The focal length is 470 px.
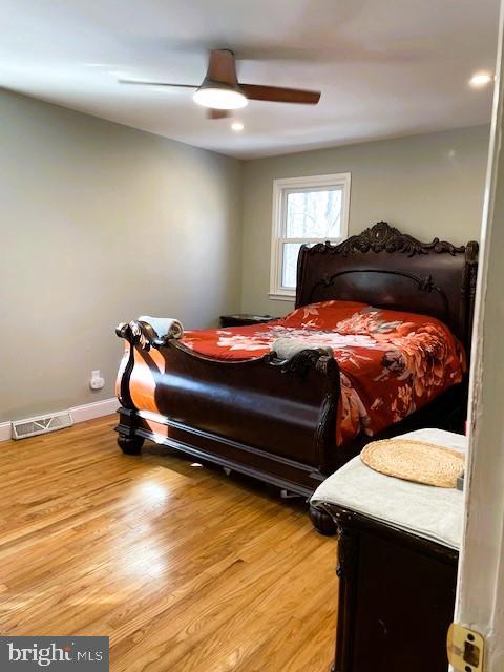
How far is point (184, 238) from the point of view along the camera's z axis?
15.8ft

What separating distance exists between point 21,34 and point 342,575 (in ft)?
9.66

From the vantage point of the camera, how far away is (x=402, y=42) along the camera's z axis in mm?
2471

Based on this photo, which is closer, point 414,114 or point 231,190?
point 414,114

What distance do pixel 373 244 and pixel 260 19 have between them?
8.18 feet

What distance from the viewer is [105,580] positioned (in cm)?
195

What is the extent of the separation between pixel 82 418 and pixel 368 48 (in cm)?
341

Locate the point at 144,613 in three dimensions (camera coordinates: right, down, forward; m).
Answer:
(-0.40, 1.04, 1.77)

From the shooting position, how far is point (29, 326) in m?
3.66

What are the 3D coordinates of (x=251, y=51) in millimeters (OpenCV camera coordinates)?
(-3, -1579, 2631)

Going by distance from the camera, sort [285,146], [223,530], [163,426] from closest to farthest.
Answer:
1. [223,530]
2. [163,426]
3. [285,146]

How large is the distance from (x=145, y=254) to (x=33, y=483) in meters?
2.33

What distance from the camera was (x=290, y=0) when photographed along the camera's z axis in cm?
212

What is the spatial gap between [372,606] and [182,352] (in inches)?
84.0

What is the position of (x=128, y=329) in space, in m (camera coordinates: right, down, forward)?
(-0.85, -0.05, 3.24)

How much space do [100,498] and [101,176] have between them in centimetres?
267

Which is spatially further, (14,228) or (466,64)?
(14,228)

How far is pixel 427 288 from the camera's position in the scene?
4047 mm

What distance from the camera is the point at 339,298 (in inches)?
180

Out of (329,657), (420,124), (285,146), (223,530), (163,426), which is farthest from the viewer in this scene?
(285,146)

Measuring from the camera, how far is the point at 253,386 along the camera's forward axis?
2.65 m

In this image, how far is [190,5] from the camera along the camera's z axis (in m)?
2.19

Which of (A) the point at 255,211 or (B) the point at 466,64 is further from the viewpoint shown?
(A) the point at 255,211
